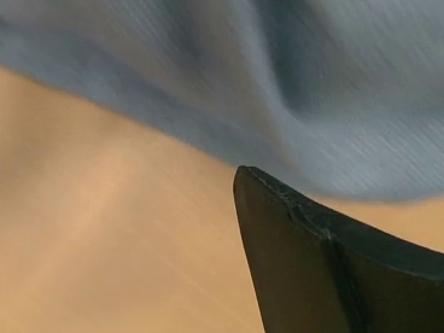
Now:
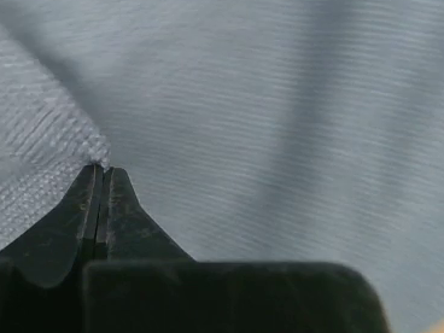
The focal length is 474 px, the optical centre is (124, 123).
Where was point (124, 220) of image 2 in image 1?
on the gripper
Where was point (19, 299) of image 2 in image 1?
on the gripper
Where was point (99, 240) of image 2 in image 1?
on the gripper
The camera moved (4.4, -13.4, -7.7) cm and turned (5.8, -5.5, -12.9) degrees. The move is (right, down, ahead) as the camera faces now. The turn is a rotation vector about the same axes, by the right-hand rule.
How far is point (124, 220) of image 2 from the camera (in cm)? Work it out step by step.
In image 1: it moves with the camera, so can't triangulate
Depth by eye ~ 9.8 cm
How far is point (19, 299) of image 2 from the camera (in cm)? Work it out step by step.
In image 1: it moves with the camera, so can't triangulate
Depth by eye ~ 4.3 cm
